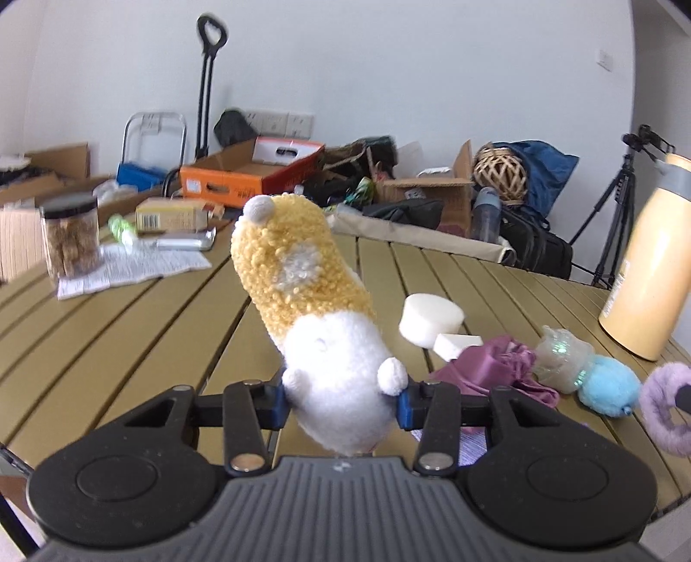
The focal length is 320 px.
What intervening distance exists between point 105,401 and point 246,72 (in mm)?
1135

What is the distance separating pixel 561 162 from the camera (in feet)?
2.775

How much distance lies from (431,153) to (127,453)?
45.61 inches

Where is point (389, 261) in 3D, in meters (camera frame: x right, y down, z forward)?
(0.071, -0.043, 0.502)

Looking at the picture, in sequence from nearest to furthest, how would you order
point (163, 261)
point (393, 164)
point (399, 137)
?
point (163, 261) → point (393, 164) → point (399, 137)

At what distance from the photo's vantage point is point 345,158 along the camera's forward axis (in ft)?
3.053

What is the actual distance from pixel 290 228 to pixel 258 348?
6.01 inches

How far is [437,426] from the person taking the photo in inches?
2.95

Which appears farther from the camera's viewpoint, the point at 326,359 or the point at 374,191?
the point at 374,191

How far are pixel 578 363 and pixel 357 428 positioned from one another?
245 mm

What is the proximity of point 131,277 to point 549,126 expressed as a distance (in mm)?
1373

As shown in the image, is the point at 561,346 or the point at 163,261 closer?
the point at 561,346

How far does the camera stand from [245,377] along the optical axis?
0.751ft

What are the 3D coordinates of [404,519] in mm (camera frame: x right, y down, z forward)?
(10, 39, 44)

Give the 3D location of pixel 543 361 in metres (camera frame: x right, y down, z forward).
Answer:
(0.186, 0.067, 0.255)

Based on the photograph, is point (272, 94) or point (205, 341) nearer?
point (205, 341)

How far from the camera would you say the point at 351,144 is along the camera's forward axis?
3.115 ft

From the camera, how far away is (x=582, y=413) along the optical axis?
226 millimetres

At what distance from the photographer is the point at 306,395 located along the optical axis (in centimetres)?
11.7

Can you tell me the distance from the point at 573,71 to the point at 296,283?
1.489 metres

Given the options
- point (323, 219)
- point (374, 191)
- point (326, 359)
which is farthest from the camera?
point (374, 191)

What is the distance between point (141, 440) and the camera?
0.193 ft

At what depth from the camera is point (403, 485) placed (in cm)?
5.3
